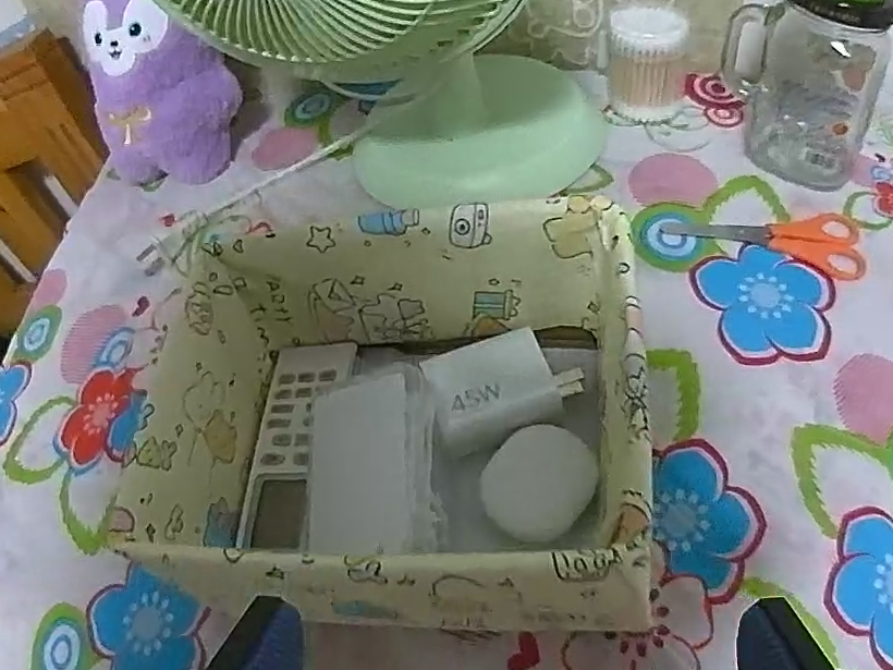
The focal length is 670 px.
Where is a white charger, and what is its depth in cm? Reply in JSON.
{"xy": [497, 386], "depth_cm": 30.0}
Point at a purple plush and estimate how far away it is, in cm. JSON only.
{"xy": [170, 95], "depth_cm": 39.1}
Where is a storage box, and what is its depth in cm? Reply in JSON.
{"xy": [466, 272], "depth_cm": 29.2}
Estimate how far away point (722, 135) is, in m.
0.420
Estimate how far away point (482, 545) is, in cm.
29.4
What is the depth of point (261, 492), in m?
0.297
